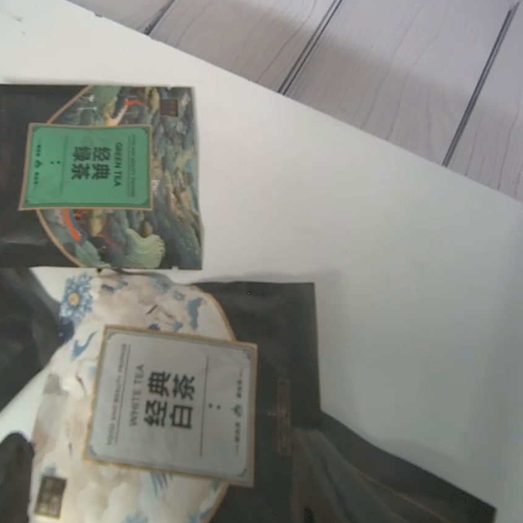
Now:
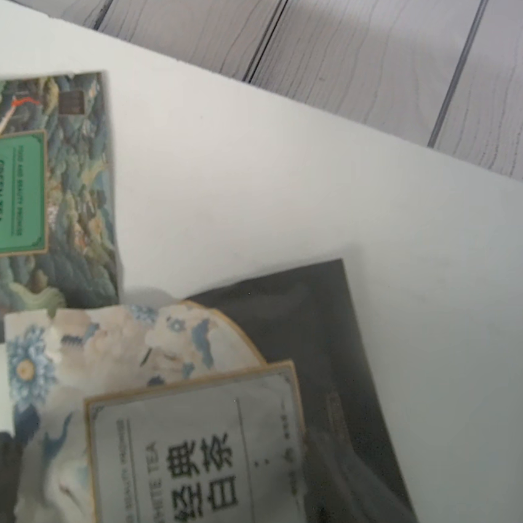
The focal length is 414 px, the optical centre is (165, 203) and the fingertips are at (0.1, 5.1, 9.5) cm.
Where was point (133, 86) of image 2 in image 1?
[214, 99]
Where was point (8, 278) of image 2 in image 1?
[125, 224]
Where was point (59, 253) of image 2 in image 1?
[160, 212]
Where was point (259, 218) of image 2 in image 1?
[303, 201]
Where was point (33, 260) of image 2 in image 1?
[142, 214]
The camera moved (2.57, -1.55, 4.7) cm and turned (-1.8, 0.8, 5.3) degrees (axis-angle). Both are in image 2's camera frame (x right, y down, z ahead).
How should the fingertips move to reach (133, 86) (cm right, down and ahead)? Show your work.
In image 1: (214, 99)
Lens distortion: small
Without the rotation = (214, 99) rotated by (1.8, -0.8, -5.3) degrees = (198, 81)
Disparity in x = 198 - 133 = 65 px
Pixels from centre = 198 - 165 = 33 px
Depth = (focal length * move right - pixels from centre * move ahead) / disparity = (414 * 2.57 - 33 * 4.7) / 65 = (1063.98 - 155.1) / 65 = 908.88 / 65 = 14.0 cm
Right of the camera: about -1.1 cm
Down from the camera: about -3.7 cm
From the fingertips = (right, down, depth) - fingertips = (-1.1, -3.7, 14.0) - (0.1, 5.1, 9.5) = (-1.2, -8.8, 4.5) cm
Between the fingers? no
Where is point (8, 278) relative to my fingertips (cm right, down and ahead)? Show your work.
In image 1: (125, 224)
Lens distortion: small
Without the rotation = (125, 224) rotated by (1.8, -0.8, -5.3) degrees = (121, 215)
Disparity in x = 121 - 8 = 113 px
Pixels from centre = 121 - 165 = -44 px
Depth = (focal length * move right - pixels from centre * move ahead) / disparity = (414 * 2.57 - (-44) * 4.7) / 113 = (1063.98 - (-206.8)) / 113 = 1270.78 / 113 = 11.2 cm
Right of the camera = (x - centre x) * depth / focal length = (8 - 165) * 11.2 / 414 = -4.2 cm
Down from the camera = (y - centre y) * depth / focal length = (278 - 203) * 11.2 / 414 = 2.0 cm
From the fingertips = (right, down, depth) - fingertips = (-4.2, 2.0, 11.2) - (0.1, 5.1, 9.5) = (-4.3, -3.1, 1.7) cm
Between the fingers? no
